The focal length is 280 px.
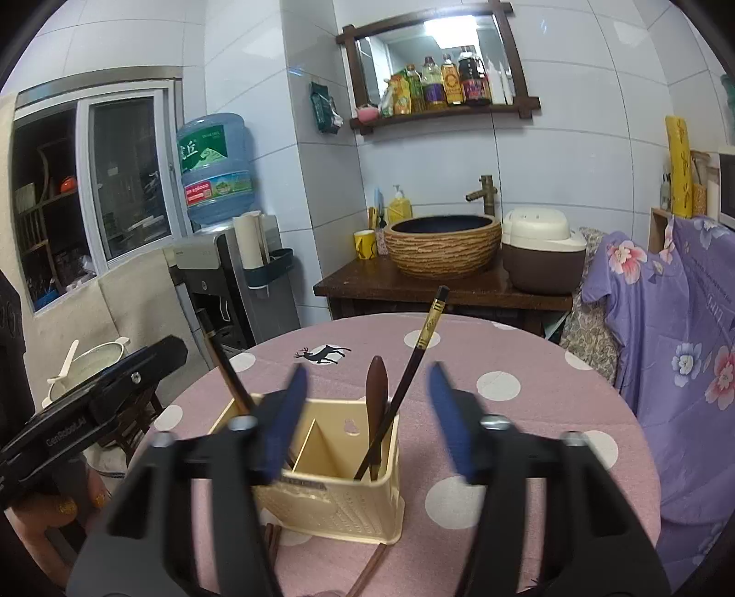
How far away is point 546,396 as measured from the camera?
1.105 ft

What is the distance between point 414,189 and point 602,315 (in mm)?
855

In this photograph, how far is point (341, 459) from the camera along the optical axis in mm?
227

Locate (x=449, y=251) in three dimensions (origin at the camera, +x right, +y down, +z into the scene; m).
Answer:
(0.217, -0.119, 0.730)

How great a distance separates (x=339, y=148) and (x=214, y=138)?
1.637 feet

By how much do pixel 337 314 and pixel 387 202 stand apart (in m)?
0.533

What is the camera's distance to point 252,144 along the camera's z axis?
880mm

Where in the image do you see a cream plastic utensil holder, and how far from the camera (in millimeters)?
(335, 487), 142 millimeters

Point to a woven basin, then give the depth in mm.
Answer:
(440, 243), 725 mm

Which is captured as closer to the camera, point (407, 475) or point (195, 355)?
point (407, 475)

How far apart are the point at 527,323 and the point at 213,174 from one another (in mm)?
1046

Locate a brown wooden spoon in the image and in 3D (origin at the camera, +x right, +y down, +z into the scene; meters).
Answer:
(377, 399), at (0.006, 0.070, 0.183)

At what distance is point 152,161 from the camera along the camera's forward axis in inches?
31.70

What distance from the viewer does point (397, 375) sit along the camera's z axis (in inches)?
17.93

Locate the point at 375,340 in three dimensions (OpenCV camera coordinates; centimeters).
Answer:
(1.4, 8.8, 56.8)

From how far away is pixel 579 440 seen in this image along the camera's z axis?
62 mm

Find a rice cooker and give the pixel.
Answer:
(542, 248)

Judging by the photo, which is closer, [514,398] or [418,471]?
[418,471]

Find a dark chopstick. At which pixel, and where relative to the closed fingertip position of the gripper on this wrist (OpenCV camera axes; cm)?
[408, 372], offset (2.5, 1.3, 4.7)

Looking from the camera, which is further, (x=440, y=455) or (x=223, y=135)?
(x=223, y=135)

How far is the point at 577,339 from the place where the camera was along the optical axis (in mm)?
592

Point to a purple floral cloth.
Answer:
(679, 345)

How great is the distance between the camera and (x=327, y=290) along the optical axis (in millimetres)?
916
